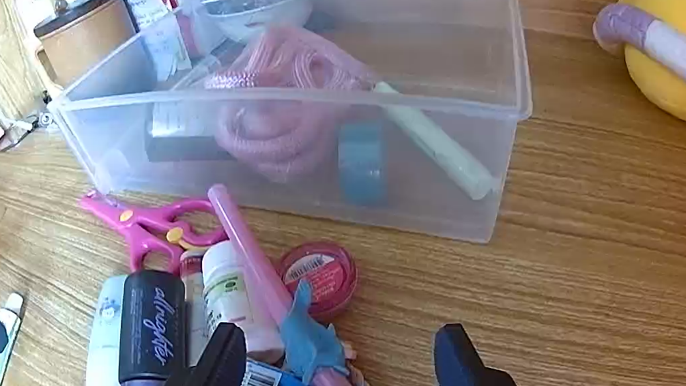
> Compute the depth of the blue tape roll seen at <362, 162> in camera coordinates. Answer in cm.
That's 16.8 cm.
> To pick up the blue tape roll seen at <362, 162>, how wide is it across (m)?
It measures about 0.021 m.
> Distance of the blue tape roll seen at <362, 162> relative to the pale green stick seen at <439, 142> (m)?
Straight line: 0.035 m.
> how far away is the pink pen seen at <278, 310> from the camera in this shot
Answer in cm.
14.2 cm.
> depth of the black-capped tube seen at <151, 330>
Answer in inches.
I'd estimate 5.3 in.
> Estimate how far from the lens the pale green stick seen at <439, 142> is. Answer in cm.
The depth is 14.7 cm.
